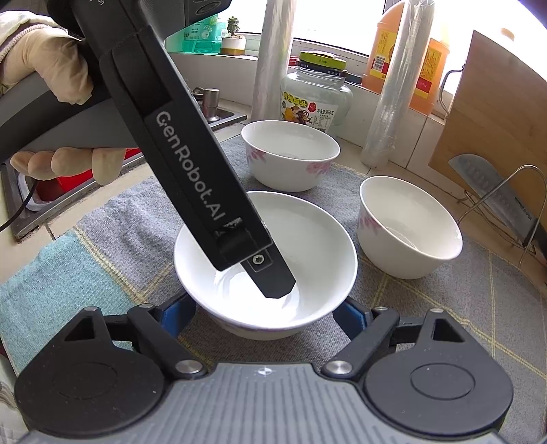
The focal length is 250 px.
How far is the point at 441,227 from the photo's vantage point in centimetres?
20.9

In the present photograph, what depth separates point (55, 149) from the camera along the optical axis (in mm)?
88

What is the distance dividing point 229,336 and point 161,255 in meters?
0.09

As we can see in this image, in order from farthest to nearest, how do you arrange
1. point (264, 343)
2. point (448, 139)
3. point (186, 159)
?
point (448, 139), point (264, 343), point (186, 159)

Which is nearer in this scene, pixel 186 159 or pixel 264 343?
pixel 186 159

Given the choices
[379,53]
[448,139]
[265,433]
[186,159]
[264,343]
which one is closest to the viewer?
[265,433]

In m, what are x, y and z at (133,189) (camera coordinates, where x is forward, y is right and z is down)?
(0.244, -0.141, -0.047)

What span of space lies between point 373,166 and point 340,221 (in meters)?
0.18

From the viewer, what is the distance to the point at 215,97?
0.40 meters

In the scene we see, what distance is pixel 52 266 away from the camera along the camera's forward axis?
6.41 inches

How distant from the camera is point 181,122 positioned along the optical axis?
0.06 m

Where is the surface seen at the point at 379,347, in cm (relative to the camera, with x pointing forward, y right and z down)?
(6.7, 3.5, 3.5)

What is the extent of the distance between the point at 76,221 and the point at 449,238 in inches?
14.64

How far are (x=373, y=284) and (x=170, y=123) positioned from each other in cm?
20.0

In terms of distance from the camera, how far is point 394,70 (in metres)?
0.27

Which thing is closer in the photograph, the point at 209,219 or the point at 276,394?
the point at 276,394

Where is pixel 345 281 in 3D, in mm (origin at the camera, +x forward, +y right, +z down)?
(127, 42, 25)

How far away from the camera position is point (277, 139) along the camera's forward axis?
0.30 meters

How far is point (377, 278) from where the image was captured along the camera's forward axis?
0.684 feet

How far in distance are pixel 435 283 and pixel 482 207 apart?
202 millimetres

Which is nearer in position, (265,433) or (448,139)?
(265,433)

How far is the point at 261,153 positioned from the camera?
230mm

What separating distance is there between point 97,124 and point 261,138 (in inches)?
9.01
